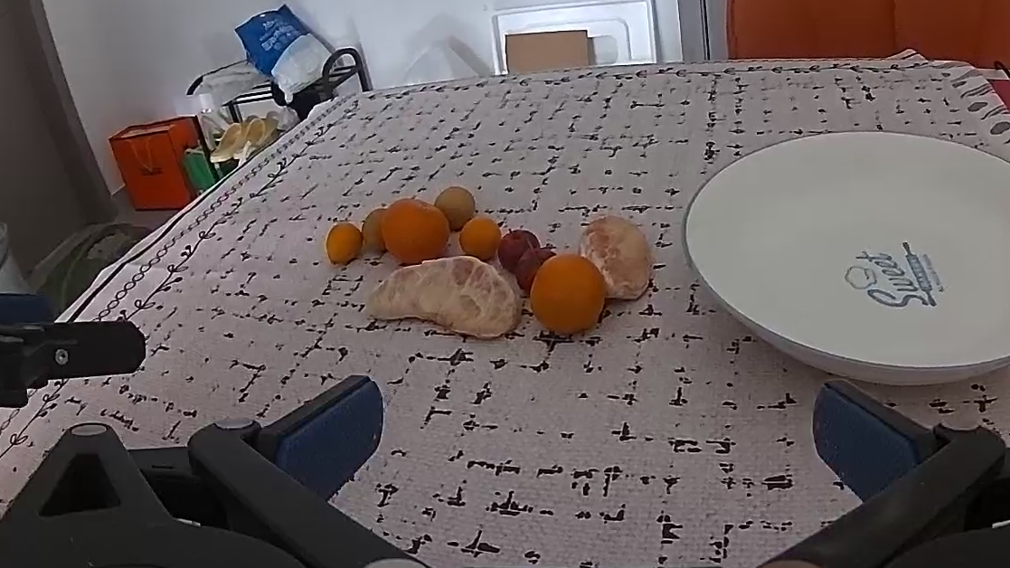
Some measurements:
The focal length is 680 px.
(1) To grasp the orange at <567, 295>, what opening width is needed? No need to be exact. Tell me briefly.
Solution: Looks like 0.04 m.
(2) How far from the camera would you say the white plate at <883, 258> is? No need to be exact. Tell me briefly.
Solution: 0.33 m or so.
